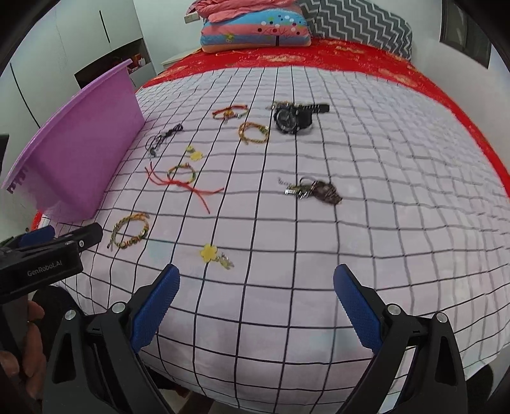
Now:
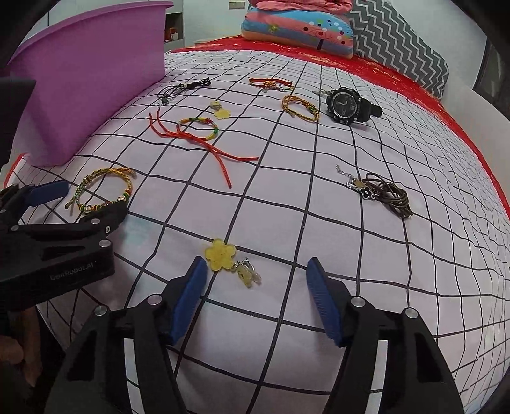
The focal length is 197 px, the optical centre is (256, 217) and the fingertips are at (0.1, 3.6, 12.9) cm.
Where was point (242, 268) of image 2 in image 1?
[221, 259]
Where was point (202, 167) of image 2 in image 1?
[191, 203]
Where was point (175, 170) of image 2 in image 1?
[174, 208]
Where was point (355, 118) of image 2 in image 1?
[297, 128]
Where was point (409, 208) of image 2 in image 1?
[338, 196]
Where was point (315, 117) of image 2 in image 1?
[265, 136]
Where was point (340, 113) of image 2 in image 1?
[286, 125]
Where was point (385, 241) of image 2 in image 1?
[316, 225]
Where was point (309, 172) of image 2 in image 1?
[257, 190]
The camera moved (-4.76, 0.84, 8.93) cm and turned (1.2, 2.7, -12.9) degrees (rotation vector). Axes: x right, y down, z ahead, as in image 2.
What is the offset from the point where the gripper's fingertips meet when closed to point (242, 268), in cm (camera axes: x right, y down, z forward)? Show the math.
Same point in image 1: (221, 259)
Lens distortion: small
With the camera's turn undone = (221, 259) rotated by (-1.2, -2.7, 12.9) degrees = (202, 254)
Shift in x = 202 − 242 = -40 px
Pixels from centre = 202 − 256 = -54 px
Depth = (focal length × move right − pixels from centre × move ahead) ÷ shift = (197 × (-4.76) − (-54) × 8.93) ÷ (-40) = (-937.72 − (-482.22)) ÷ (-40) = -455.5 ÷ (-40) = 11.4 cm
Right of the camera = (x − centre x) × depth ÷ focal length = (242 − 256) × 11.4 ÷ 197 = -0.8 cm
Down from the camera = (y − centre y) × depth ÷ focal length = (268 − 217) × 11.4 ÷ 197 = 3.0 cm
Offset = (right, down, depth) − fingertips = (-0.8, 3.0, 11.4) − (0.1, 3.6, 12.9) = (-0.9, -0.6, -1.5) cm
Between the fingers? yes
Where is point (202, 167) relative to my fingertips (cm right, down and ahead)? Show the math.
Same point in image 1: (191, 203)
Lens distortion: small
With the camera's turn undone = (191, 203) rotated by (-1.2, -2.7, 12.9) degrees = (185, 192)
Shift in y = 192 − 167 = 25 px
Pixels from centre = 192 − 217 = -25 px
Depth = (focal length × move down − pixels from centre × move ahead) ÷ shift = (197 × 0.84 − (-25) × 8.93) ÷ 25 = (165.48 − (-223.25)) ÷ 25 = 388.73 ÷ 25 = 15.5 cm
Right of the camera ≈ -4.4 cm
Down from the camera ≈ -4.1 cm
Offset = (right, down, depth) − fingertips = (-4.4, -4.1, 15.5) − (0.1, 3.6, 12.9) = (-4.5, -7.7, 2.6) cm
Between the fingers? no
